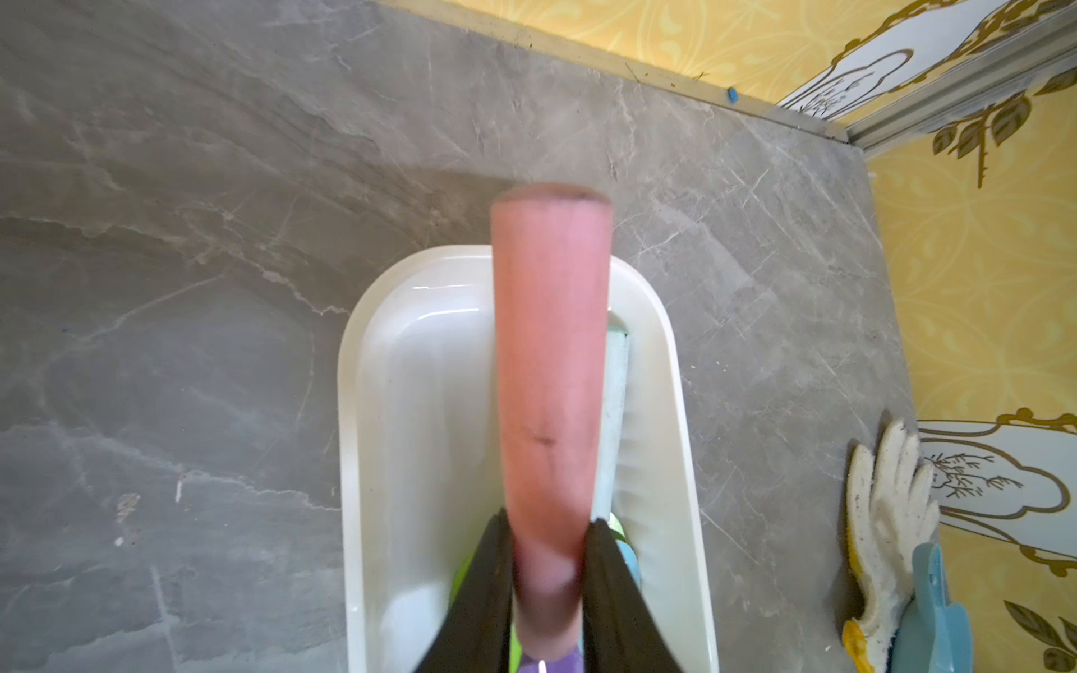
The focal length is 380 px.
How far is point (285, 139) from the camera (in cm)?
19.6
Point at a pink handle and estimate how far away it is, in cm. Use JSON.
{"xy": [551, 222], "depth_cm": 6.1}
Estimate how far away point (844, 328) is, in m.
0.402
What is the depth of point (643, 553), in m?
0.217
